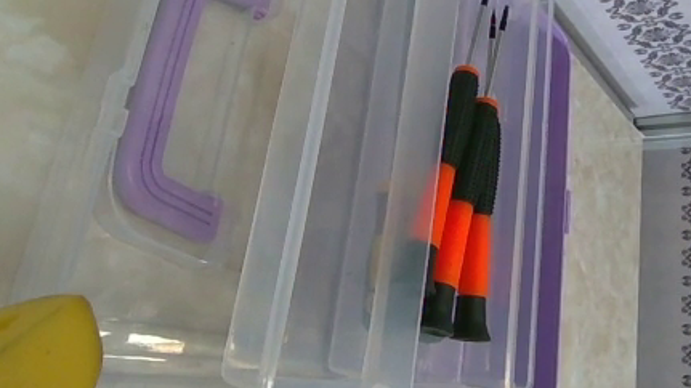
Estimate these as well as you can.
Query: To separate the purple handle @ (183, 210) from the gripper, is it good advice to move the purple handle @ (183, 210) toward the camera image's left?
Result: yes
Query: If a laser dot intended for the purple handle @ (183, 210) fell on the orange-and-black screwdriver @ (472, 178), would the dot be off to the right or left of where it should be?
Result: right
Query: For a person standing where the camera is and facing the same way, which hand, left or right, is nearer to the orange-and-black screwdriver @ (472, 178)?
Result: right
